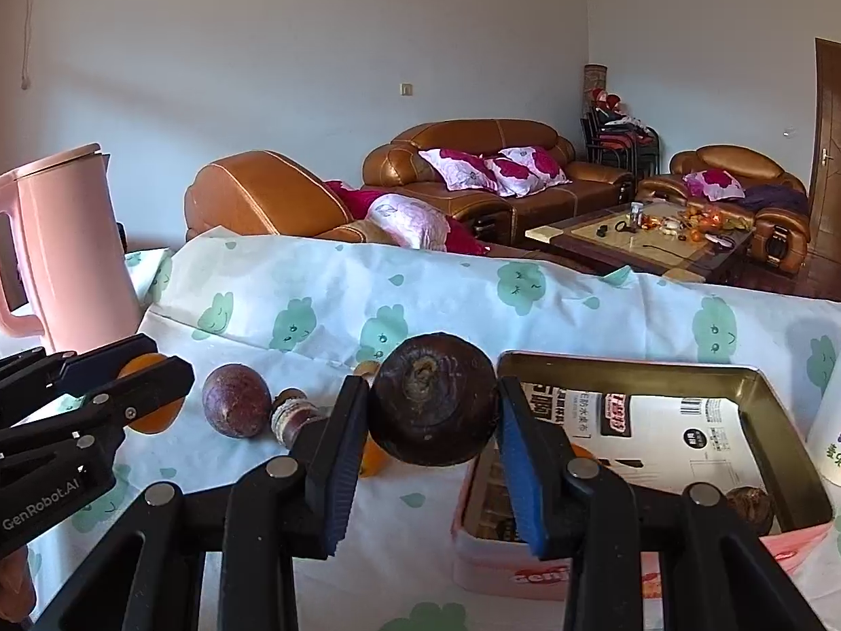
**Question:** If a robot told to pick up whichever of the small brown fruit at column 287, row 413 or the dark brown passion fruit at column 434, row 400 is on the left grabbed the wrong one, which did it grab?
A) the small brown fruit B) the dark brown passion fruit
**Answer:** B

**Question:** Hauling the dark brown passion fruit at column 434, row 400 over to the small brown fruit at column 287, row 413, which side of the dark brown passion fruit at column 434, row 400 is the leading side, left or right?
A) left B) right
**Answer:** A

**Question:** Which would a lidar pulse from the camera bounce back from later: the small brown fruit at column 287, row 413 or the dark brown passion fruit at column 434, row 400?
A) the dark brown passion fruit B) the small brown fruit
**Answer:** B

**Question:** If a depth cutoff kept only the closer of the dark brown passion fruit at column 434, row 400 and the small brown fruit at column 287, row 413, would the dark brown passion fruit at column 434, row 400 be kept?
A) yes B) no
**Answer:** A

